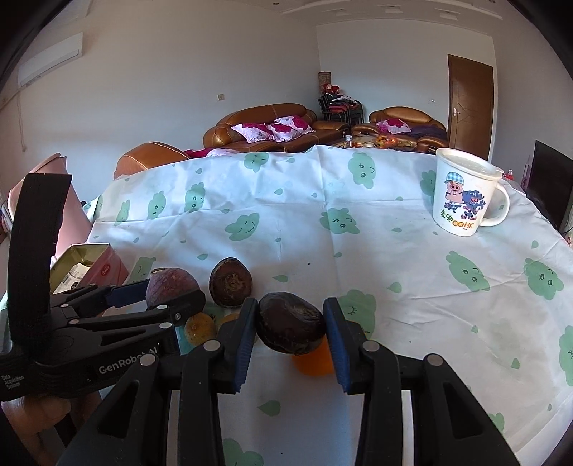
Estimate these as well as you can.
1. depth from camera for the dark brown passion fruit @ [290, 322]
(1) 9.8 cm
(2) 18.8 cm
(1) 9.8 cm
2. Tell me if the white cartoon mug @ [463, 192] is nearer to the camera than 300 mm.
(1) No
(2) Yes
(2) Yes
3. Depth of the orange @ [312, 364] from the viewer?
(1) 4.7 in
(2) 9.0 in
(1) 4.7 in
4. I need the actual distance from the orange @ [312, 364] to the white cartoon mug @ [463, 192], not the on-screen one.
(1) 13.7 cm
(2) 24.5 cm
(2) 24.5 cm
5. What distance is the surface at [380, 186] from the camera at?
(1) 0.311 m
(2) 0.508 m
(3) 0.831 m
(1) 0.311 m
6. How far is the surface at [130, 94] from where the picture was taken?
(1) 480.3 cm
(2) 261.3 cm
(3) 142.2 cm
(3) 142.2 cm
